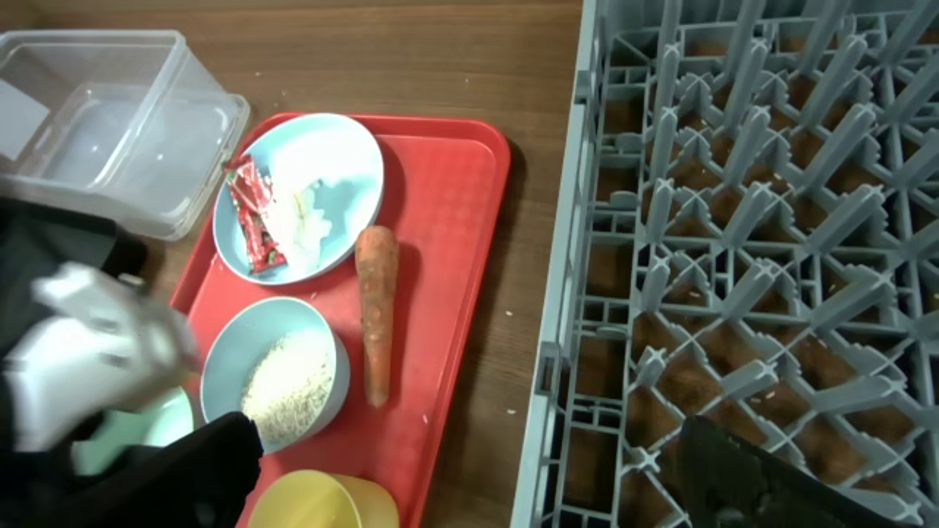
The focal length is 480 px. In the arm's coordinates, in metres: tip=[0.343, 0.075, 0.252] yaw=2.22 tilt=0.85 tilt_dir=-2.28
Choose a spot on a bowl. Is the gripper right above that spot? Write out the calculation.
Bowl: pixel (279, 316)
Going straight down, the gripper lands at: (540, 453)
Offset right in the image ≈ -0.214 m
Offset up in the image ≈ 0.106 m
Image right, in the arm's axes = (cos(yaw), sin(yaw)) = (cos(2.22), sin(2.22)) = (-0.605, 0.797)
Image up, in the arm's axes = (-sin(yaw), cos(yaw)) = (-0.797, -0.605)
Move = offset right × image right + offset up × image up = -0.214 × (-0.605, 0.797) + 0.106 × (-0.797, -0.605) = (0.045, -0.235) m
New position = tip + move = (0.343, 0.075) + (0.045, -0.235) = (0.388, -0.160) m
Length of the move = √(0.045² + (-0.235)²) = 0.239 m
Lined up (within 0.02 m)? 0.239 ≥ 0.02, so no
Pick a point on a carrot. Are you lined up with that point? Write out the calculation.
Carrot: pixel (376, 244)
Going straight down, the gripper lands at: (540, 453)
Offset right in the image ≈ -0.130 m
Offset up in the image ≈ 0.159 m
Image right, in the arm's axes = (cos(yaw), sin(yaw)) = (cos(2.22), sin(2.22)) = (-0.605, 0.797)
Image up, in the arm's axes = (-sin(yaw), cos(yaw)) = (-0.797, -0.605)
Move = offset right × image right + offset up × image up = -0.130 × (-0.605, 0.797) + 0.159 × (-0.797, -0.605) = (-0.048, -0.200) m
New position = tip + move = (0.343, 0.075) + (-0.048, -0.200) = (0.295, -0.125) m
Length of the move = √((-0.048)² + (-0.200)²) = 0.206 m
Lined up (within 0.02 m)? 0.206 ≥ 0.02, so no
